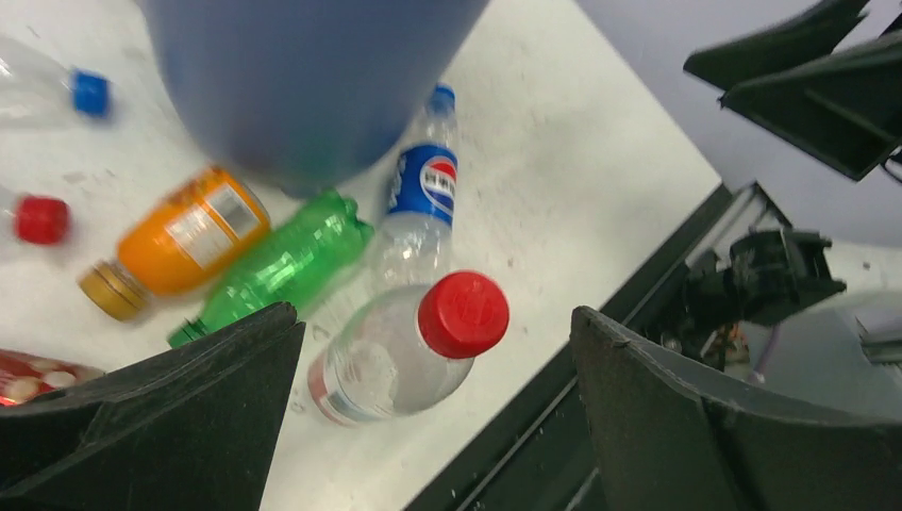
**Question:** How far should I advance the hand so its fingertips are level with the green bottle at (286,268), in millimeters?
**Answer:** That'd be 122 millimeters.

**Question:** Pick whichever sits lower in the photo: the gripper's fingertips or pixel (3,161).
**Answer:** In the photo, the gripper's fingertips appear lower than pixel (3,161).

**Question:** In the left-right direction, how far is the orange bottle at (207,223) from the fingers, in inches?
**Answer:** Best guess: 6.2 inches left.

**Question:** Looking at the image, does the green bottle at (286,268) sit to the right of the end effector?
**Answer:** no

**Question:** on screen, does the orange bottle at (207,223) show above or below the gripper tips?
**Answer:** In the photo, the orange bottle at (207,223) is above the gripper tips.

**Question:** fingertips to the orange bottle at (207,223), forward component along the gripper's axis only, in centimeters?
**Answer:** 13.0 centimeters forward.

